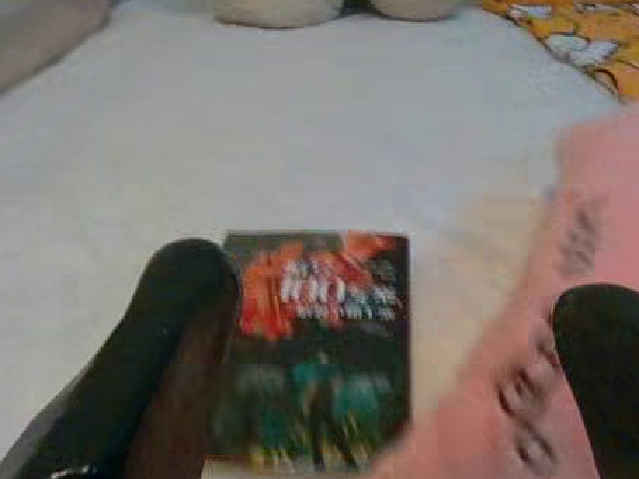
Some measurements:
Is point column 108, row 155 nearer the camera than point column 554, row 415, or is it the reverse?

point column 554, row 415

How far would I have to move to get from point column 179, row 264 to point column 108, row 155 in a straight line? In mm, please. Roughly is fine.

575

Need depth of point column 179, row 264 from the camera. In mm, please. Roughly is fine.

95

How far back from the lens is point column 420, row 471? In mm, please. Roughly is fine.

210

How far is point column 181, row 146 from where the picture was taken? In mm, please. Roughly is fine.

638

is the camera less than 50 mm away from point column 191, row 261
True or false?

False

